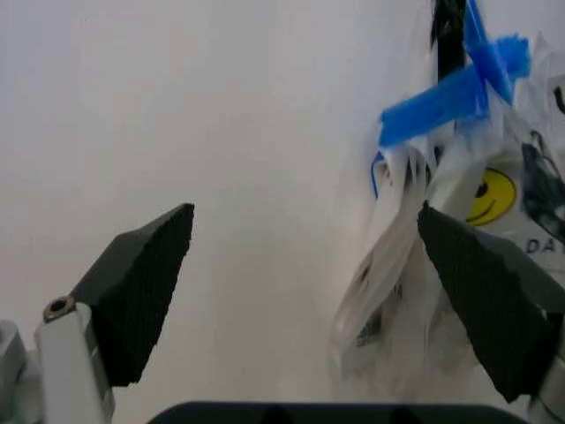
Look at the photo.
Where along the depth axis is the spot at pixel (266, 321), counting from the camera? (in centimeters)
Answer: 46
Depth to the spot at pixel (62, 105), please. (in centimeters)
Answer: 37
distance camera the spot at pixel (14, 277)
(in centimeters)
Answer: 41
Estimate how far from the lens the spot at pixel (375, 147) is. (in centimeters)
Answer: 43
